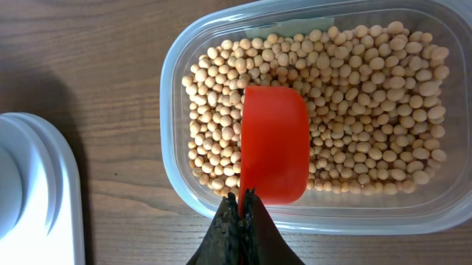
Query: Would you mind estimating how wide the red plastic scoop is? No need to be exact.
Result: Roughly 3 cm
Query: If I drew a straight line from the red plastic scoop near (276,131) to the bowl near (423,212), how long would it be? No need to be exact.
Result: Roughly 8 cm
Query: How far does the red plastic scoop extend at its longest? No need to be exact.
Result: Roughly 6 cm
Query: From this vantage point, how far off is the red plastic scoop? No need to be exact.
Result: Roughly 11 cm
